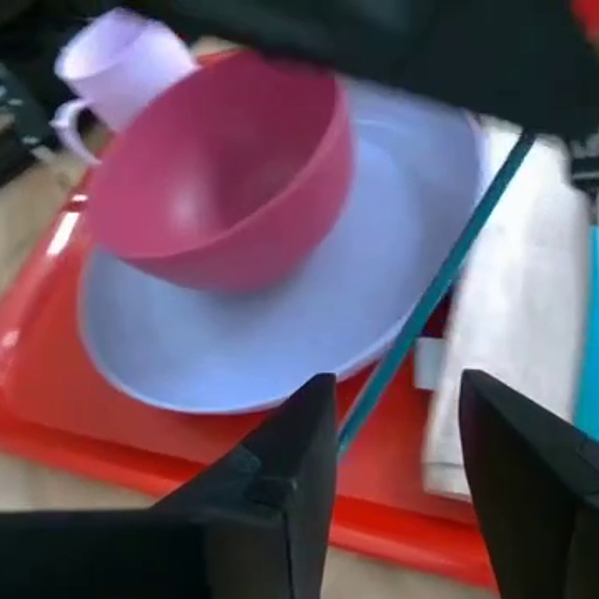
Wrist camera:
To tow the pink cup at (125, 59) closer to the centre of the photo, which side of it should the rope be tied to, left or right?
right
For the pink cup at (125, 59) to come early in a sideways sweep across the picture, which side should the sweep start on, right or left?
left
